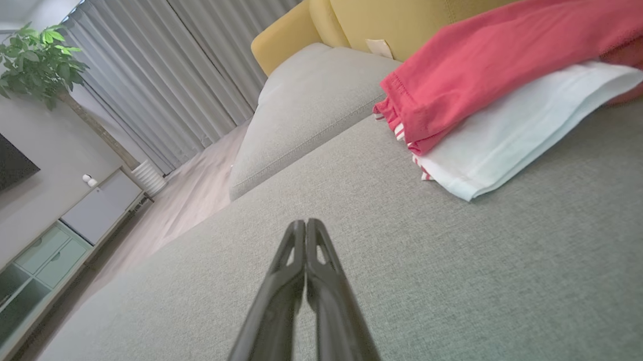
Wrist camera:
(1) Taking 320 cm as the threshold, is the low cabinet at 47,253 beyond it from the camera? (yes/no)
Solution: No.
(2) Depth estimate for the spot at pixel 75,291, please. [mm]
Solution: Looks like 1974 mm.
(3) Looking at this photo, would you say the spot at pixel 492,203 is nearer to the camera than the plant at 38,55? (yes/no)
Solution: Yes.
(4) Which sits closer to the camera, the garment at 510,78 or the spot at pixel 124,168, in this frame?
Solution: The garment at 510,78 is closer to the camera.
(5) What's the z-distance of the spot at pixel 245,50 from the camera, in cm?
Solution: The spot at pixel 245,50 sits about 347.0 cm away.
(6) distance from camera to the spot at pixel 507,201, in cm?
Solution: The camera is 19.2 cm from the spot at pixel 507,201.
